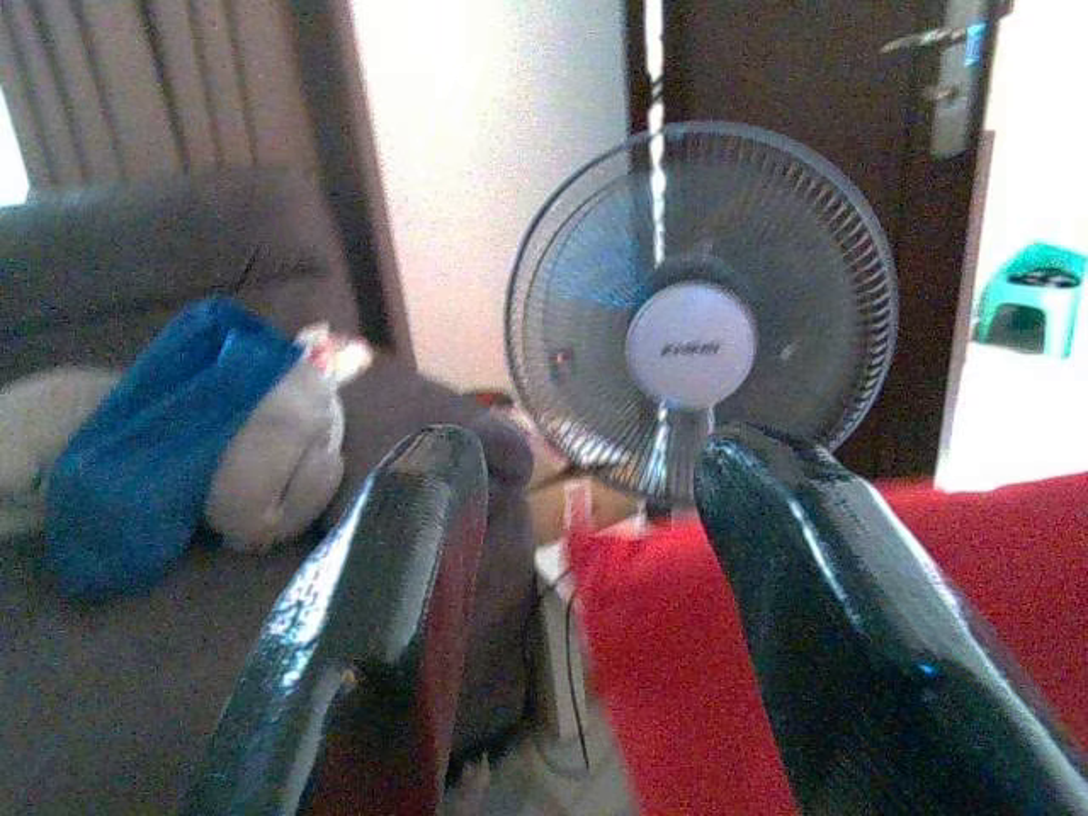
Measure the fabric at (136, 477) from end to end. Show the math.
Real size ~ 42.0 cm
Endpoints: (68, 594), (239, 306)
Size in the image = sqrt((239 - 68)**2 + (594 - 306)**2) = 335 px
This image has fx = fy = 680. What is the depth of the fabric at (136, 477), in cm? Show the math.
Distance from the camera = focal length * real size / size in the image = 680 * 42.0 / 335 = 85.3 cm
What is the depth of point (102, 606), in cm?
80.5
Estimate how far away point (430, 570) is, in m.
0.064
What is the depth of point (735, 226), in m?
0.600
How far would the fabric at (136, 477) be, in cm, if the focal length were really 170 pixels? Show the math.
Distance from the camera = focal length * real size / size in the image = 170 * 42.0 / 335 = 21.3 cm
